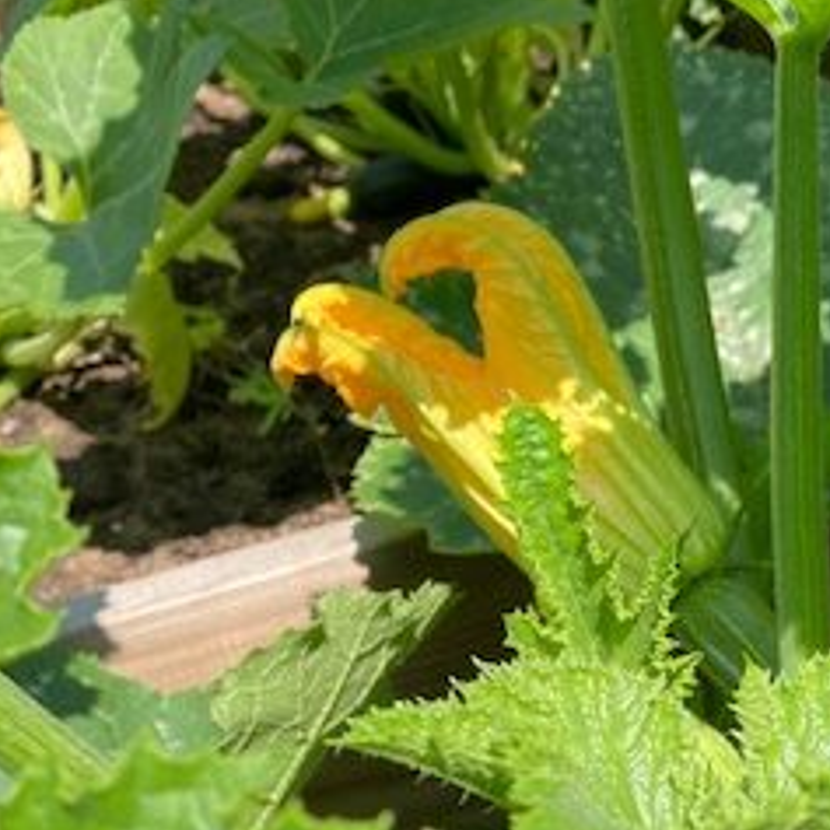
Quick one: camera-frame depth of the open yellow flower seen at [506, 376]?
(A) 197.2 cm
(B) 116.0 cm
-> B
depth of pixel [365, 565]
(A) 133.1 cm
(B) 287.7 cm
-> A
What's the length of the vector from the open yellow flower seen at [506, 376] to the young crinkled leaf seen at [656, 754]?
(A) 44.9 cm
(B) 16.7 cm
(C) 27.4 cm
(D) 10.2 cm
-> C
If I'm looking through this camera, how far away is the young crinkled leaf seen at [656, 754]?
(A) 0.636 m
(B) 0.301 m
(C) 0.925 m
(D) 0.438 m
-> C
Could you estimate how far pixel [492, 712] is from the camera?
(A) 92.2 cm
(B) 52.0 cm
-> A
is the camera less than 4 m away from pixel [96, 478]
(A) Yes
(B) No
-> A
